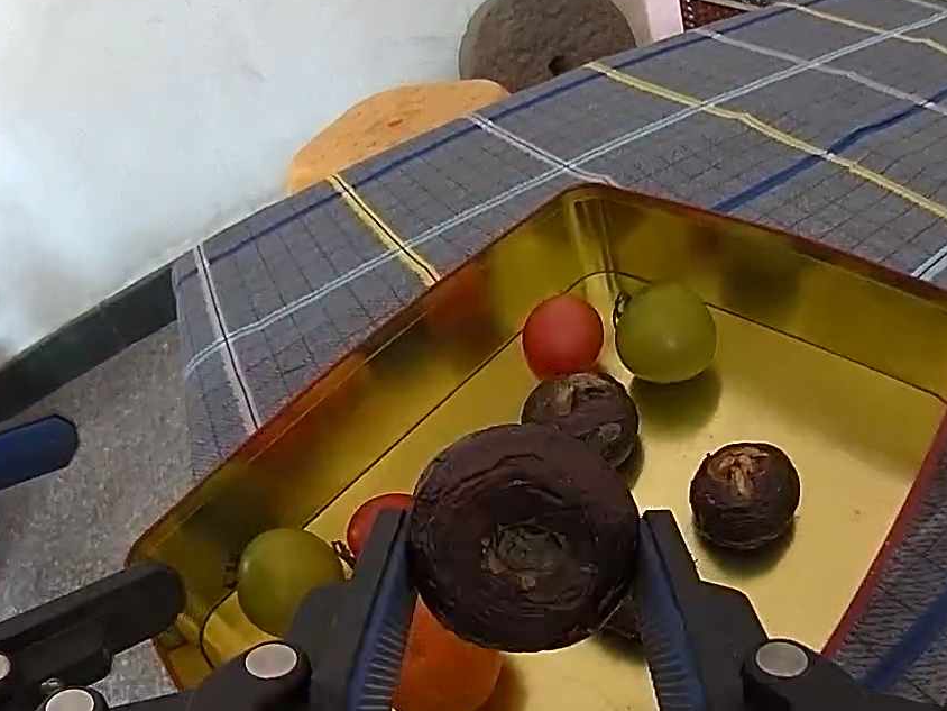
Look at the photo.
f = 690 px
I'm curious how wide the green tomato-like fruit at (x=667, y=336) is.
Looks like 3.6 cm.
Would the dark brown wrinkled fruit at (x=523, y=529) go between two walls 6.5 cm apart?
Yep
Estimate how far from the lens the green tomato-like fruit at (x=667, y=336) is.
Estimated at 23.8 cm.
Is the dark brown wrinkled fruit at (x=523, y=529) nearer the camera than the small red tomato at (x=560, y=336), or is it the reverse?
That's the dark brown wrinkled fruit.
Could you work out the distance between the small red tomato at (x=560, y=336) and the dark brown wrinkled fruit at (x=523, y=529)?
It's about 14.6 cm.
